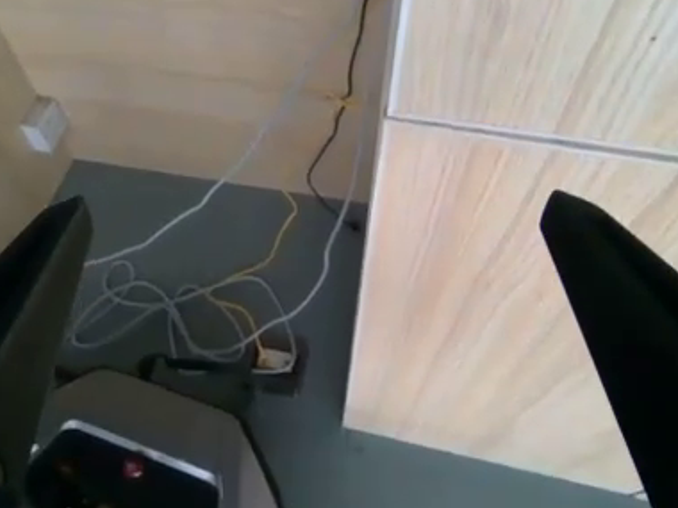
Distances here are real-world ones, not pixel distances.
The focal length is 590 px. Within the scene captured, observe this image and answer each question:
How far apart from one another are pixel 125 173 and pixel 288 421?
668 mm

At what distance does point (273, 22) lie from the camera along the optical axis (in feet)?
2.904

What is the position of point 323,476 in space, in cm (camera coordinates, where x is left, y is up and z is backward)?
(3.0, -38.7, -103.0)

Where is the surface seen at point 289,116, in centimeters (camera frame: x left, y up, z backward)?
(9.3, 25.3, -106.6)

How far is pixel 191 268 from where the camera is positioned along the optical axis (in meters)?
1.192

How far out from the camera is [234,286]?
1.174 meters

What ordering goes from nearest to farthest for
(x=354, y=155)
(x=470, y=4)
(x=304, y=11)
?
(x=470, y=4) → (x=304, y=11) → (x=354, y=155)

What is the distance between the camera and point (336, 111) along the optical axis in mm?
1030

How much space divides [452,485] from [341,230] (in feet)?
1.695

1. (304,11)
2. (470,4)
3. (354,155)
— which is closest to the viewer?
(470,4)

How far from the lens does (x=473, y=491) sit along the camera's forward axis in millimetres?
1019

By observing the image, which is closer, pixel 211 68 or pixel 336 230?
pixel 211 68

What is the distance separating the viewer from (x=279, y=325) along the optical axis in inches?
44.74

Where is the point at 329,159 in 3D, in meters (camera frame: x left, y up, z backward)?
(0.023, 0.186, -1.150)

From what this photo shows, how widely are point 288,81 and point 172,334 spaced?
537 mm

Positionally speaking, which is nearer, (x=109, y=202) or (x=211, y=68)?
(x=211, y=68)

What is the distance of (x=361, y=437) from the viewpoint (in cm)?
105.6

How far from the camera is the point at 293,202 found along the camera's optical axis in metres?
1.253

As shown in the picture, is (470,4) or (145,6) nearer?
(470,4)

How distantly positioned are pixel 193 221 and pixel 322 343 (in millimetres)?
384

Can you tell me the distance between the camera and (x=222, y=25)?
90.3 centimetres

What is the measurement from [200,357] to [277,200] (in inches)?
14.58

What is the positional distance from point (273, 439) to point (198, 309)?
293 millimetres
